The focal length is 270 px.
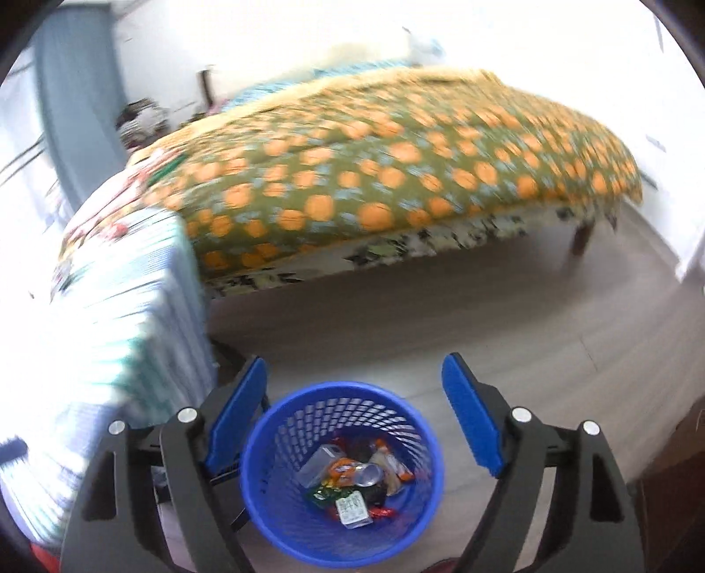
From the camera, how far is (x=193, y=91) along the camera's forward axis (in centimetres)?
159.0

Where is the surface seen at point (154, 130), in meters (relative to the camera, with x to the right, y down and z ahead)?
(-1.673, -1.364, 1.519)

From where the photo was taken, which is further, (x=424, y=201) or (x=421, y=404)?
(x=421, y=404)

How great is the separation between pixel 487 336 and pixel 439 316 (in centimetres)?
14.0

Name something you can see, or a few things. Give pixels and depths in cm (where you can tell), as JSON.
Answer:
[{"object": "blue mesh wastebasket", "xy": [264, 499]}, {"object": "orange-dotted green cover", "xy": [395, 176], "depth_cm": 41.1}]

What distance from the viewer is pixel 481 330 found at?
0.639 m

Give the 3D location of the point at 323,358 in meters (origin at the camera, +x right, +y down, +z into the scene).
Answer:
(-0.072, 0.166, 0.662)

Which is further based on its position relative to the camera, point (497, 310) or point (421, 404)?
point (497, 310)

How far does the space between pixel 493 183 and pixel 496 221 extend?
0.192 meters

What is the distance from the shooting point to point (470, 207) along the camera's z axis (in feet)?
1.369

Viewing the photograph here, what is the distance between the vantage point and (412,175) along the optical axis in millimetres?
409

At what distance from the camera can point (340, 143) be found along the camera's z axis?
0.428 meters

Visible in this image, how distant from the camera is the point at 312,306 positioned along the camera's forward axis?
77.7cm

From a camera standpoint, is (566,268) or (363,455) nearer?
(363,455)

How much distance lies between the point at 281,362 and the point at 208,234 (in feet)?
1.247

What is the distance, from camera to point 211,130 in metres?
0.822

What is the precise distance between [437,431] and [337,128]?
636 mm

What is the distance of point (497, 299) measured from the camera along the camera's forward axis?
2.265ft
